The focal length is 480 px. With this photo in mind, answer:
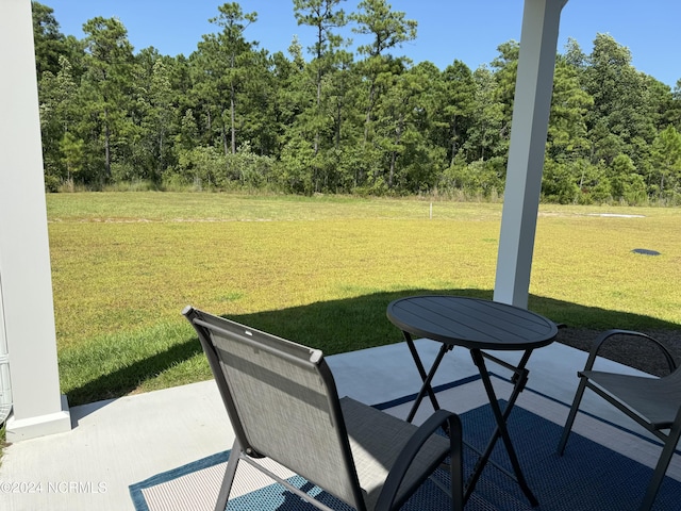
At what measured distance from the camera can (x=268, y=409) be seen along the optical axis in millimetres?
1079

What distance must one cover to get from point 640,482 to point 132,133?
45.7 feet

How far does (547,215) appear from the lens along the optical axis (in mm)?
13312

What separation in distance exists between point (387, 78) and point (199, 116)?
6.23 meters

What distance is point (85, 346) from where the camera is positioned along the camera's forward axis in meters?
3.17

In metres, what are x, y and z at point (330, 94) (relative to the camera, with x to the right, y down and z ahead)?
(-0.32, -5.13, 15.16)

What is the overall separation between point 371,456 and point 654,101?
22.5 meters

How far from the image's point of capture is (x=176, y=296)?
4926 millimetres

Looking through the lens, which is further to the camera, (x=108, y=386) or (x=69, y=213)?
(x=69, y=213)

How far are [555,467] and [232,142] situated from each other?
14.0 m

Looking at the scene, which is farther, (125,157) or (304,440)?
(125,157)

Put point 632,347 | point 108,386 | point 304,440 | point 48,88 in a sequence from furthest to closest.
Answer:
point 48,88 → point 632,347 → point 108,386 → point 304,440

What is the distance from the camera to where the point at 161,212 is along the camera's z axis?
1005 cm

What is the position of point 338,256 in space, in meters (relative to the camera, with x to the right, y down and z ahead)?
(-0.02, 0.01, 7.33)

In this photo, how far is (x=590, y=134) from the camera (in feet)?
60.9

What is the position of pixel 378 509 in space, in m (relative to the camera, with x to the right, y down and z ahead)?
(0.07, 0.47, 0.89)

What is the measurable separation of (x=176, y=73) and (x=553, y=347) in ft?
47.7

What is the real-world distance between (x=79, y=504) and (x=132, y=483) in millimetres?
155

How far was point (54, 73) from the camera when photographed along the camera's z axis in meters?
11.8

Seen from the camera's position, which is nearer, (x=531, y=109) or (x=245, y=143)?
(x=531, y=109)

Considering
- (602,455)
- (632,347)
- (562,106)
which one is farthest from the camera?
(562,106)

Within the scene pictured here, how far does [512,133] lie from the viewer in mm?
2559

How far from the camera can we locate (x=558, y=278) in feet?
20.1
